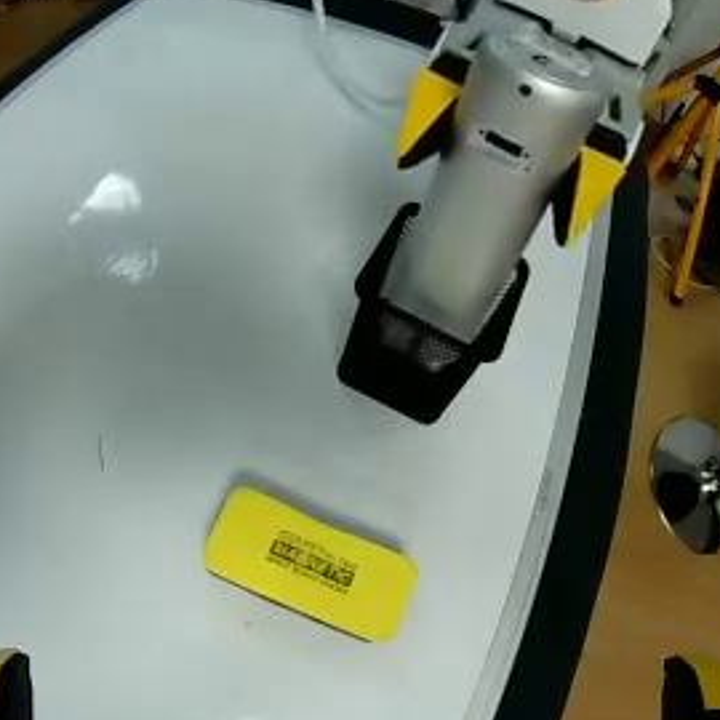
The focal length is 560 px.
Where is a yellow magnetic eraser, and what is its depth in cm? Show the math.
Location: (318, 569)
Edge pixels: (214, 523), (404, 607)
Size in the image = √((404 − 214)² + (607 − 523)²) = 208 px
True size ≈ 10.9 cm
Distance = focal length × true size ÷ size in the image = 560 × 10.9 ÷ 208 = 29.3 cm
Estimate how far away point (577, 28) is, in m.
0.203
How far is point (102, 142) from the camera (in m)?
0.407
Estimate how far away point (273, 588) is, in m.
0.276
